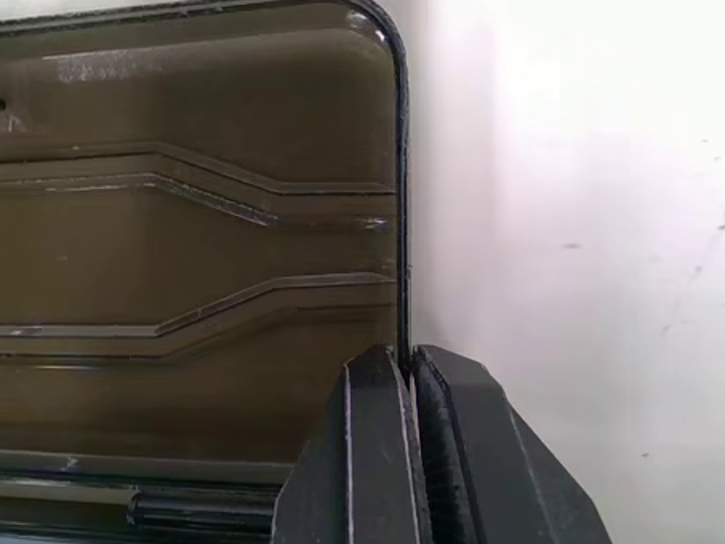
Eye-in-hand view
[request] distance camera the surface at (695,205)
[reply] about 10.6 centimeters
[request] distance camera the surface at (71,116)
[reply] about 10.9 centimeters
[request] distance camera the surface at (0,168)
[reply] about 11.1 centimeters
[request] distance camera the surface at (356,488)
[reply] about 6.3 centimeters
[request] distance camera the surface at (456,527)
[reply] about 6.3 centimeters
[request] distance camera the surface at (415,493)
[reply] about 6.3 centimeters
